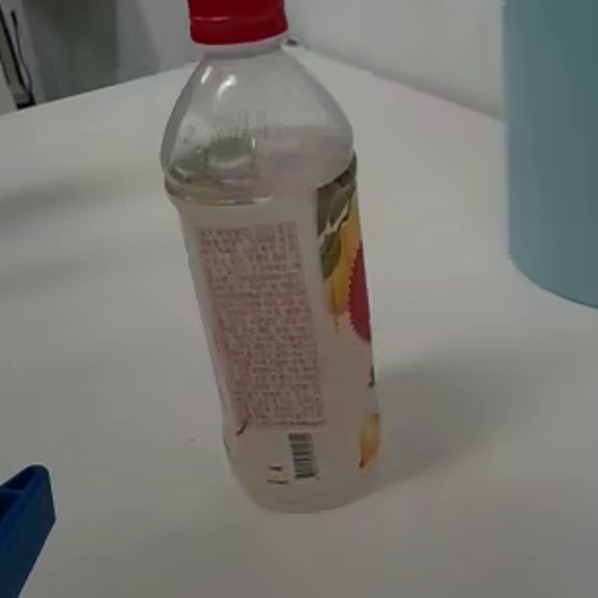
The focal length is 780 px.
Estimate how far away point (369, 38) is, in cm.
83.9
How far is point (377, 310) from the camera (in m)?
0.437
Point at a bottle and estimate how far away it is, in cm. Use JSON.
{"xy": [263, 185], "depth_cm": 24.4}
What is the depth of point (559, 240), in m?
0.413
